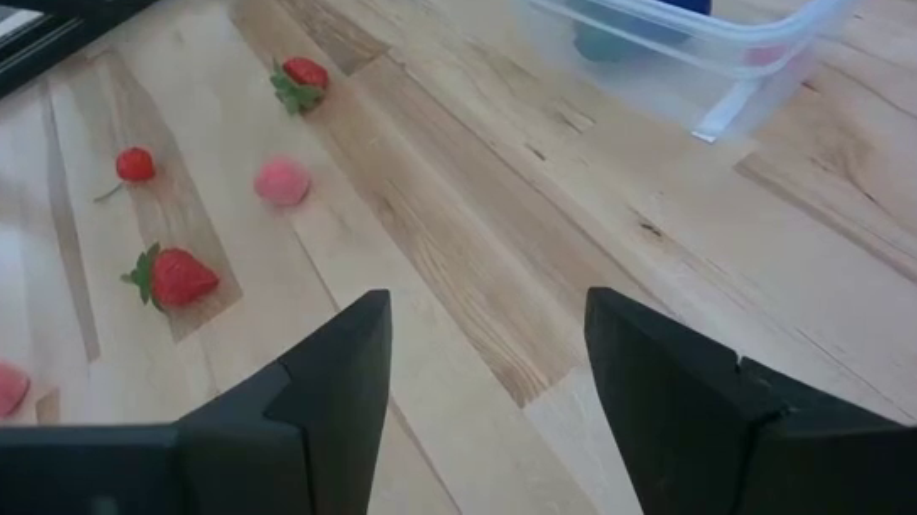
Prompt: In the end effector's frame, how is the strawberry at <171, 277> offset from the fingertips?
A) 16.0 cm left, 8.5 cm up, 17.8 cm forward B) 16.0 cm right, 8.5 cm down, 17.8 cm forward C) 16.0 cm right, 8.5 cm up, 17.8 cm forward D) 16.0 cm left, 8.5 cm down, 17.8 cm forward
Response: D) 16.0 cm left, 8.5 cm down, 17.8 cm forward

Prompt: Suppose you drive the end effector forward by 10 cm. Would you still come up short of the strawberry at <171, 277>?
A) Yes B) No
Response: A) Yes

